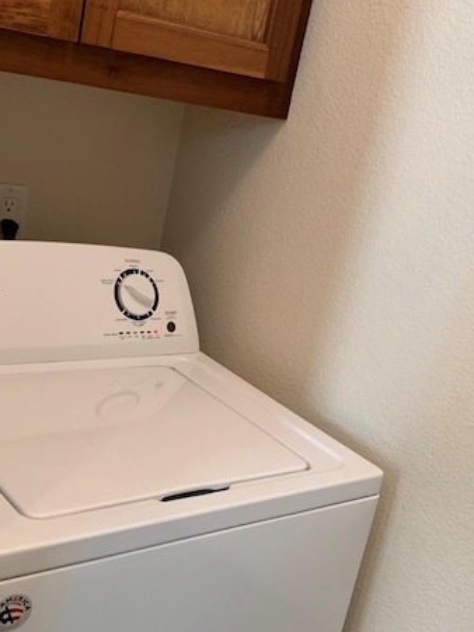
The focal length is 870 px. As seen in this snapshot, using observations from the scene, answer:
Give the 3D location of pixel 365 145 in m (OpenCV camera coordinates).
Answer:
(0.20, -0.26, 1.35)

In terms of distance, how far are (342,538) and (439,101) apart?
63cm

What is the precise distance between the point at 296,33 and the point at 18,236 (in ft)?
1.99

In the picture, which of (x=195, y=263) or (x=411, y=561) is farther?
(x=195, y=263)

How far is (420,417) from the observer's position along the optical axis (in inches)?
50.3

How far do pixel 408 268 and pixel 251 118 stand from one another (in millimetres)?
448

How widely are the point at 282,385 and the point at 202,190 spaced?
42 cm

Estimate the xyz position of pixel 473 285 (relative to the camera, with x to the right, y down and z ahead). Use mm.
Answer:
(328, -42, 1198)

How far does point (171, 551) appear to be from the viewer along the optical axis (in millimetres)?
1004

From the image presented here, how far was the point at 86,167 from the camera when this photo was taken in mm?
1645

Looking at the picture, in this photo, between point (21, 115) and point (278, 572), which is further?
point (21, 115)

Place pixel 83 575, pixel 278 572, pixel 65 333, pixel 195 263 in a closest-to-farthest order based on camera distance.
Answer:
pixel 83 575 < pixel 278 572 < pixel 65 333 < pixel 195 263

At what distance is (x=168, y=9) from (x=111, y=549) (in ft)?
2.51

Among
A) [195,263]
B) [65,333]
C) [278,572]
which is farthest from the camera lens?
[195,263]

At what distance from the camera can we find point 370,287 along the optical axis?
135 centimetres

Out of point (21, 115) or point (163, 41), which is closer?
point (163, 41)

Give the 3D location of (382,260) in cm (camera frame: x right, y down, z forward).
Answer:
(22, -8, 133)

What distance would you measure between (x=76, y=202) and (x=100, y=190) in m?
0.05

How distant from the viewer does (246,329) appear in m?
1.58

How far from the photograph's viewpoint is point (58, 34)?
1.20 metres

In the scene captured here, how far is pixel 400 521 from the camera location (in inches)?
51.7

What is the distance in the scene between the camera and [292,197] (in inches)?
58.5

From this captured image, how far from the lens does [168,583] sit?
1019 mm
